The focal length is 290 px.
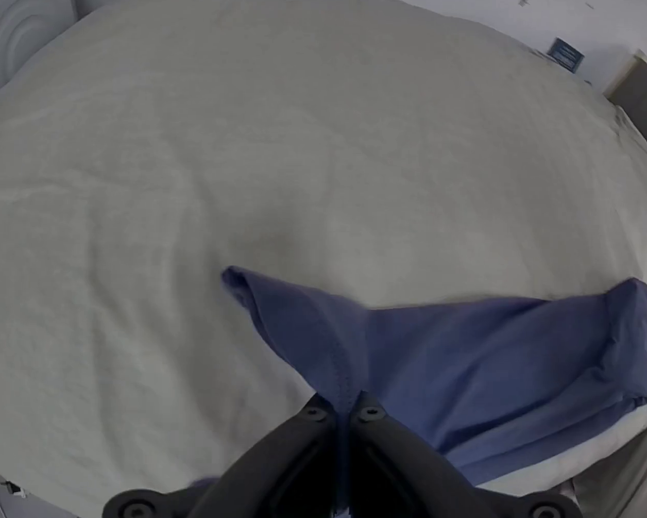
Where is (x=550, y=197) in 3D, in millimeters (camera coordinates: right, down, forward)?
(340, -96, 345)

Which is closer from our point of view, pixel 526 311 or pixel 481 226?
pixel 526 311

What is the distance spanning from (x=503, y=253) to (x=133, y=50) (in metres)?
0.676

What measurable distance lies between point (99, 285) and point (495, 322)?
37.0 cm

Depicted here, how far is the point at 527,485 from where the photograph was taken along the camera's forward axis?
0.188 meters

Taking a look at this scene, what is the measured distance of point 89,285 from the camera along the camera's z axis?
215 millimetres

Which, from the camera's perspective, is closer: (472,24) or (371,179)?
(371,179)

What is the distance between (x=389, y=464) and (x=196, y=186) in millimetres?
282

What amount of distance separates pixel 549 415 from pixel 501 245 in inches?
7.72

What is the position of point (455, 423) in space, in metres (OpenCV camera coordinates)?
(0.110, 0.140, 0.205)

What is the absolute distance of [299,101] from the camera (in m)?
0.340

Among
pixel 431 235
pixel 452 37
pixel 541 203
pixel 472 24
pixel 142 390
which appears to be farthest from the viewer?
pixel 472 24

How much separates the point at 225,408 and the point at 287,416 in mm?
47

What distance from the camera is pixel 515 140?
38.6 cm

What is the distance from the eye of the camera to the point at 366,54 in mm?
425

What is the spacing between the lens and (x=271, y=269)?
0.809 feet

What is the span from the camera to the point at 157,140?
289 mm

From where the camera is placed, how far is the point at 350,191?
0.953ft

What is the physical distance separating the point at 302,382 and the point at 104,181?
0.294 m

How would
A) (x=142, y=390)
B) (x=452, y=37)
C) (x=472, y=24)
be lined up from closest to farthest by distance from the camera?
(x=142, y=390) < (x=452, y=37) < (x=472, y=24)

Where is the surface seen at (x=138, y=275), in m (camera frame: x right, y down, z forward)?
(-0.164, 0.014, 0.227)

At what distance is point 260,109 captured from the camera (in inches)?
12.79
